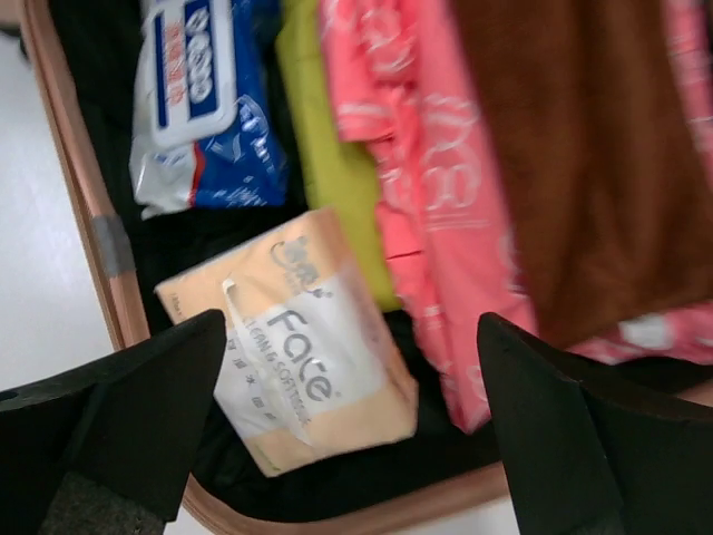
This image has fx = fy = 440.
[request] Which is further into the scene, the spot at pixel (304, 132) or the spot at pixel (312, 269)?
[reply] The spot at pixel (304, 132) lies farther out.
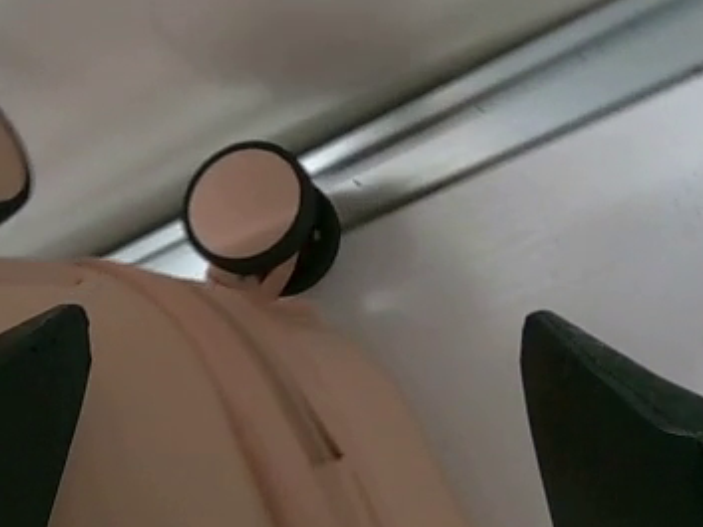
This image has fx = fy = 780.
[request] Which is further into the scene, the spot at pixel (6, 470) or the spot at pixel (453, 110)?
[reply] The spot at pixel (453, 110) lies farther out.
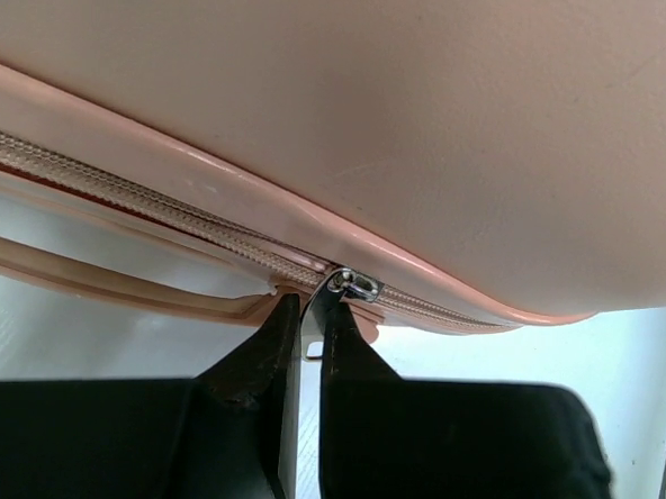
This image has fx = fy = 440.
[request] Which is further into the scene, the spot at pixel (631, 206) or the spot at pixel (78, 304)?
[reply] The spot at pixel (78, 304) lies farther out.
